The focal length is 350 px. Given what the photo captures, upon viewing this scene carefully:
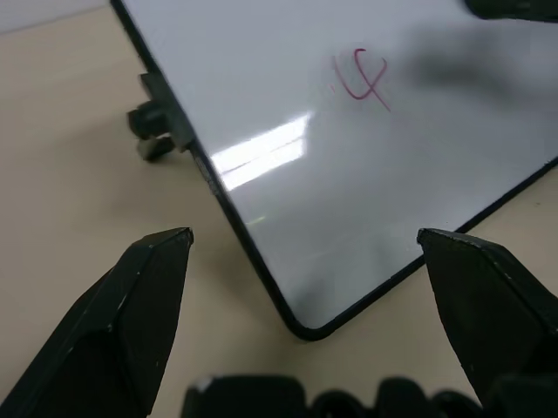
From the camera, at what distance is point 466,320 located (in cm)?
7.9

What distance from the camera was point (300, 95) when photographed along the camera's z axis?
0.163 m

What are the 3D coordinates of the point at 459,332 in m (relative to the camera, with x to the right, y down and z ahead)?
(0.044, 0.029, 0.082)

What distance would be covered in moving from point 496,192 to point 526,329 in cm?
15.3

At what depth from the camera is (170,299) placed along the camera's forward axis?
8.4 centimetres

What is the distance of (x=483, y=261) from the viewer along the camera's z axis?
75 mm

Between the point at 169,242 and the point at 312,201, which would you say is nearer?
the point at 169,242

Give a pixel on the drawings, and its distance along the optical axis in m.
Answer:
[362,77], 0.175 m

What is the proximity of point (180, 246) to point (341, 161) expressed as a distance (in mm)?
96

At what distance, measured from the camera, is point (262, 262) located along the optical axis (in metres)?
0.144

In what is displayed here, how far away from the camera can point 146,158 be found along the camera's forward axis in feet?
0.709

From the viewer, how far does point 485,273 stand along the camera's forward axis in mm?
74

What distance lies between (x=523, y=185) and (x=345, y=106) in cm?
11.8

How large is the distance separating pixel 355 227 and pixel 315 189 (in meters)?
0.026

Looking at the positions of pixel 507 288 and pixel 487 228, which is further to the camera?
pixel 487 228

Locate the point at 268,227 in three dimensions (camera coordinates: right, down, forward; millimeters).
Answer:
(-4, 7, 148)

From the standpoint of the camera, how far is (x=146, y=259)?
0.073 m

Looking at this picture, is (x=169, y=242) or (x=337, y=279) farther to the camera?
(x=337, y=279)
